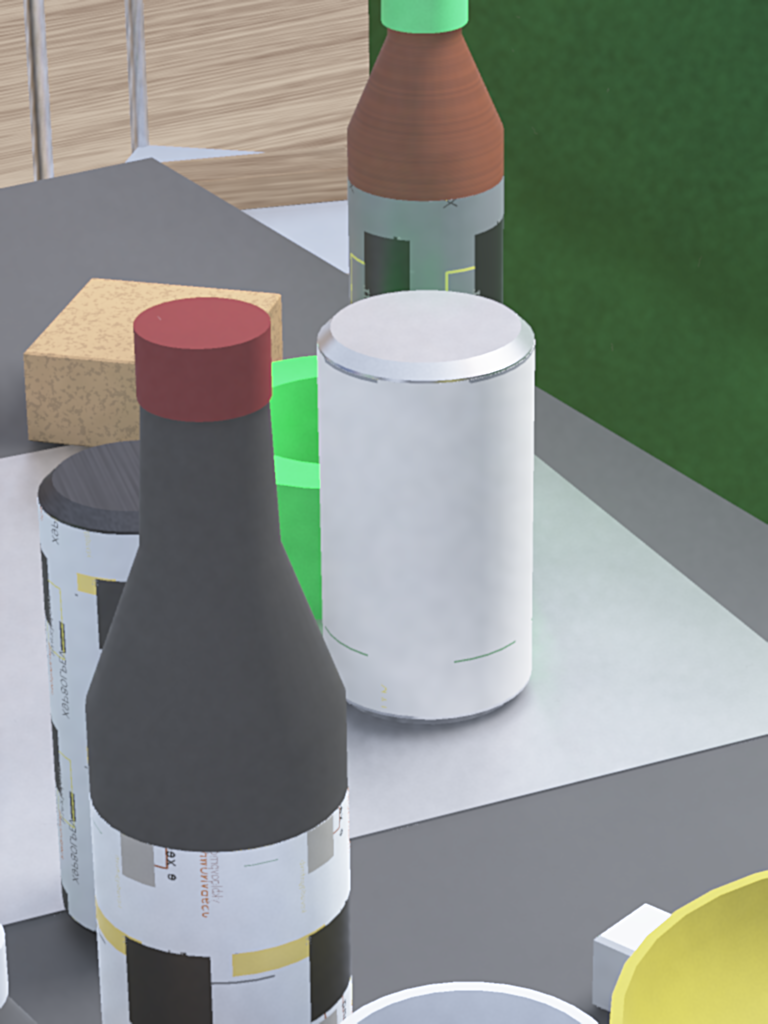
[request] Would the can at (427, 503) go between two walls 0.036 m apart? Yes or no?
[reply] No.
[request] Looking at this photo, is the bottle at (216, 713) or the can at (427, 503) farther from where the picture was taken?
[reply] The can, it's more distant.
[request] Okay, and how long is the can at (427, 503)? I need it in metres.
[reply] Looks like 0.134 m.
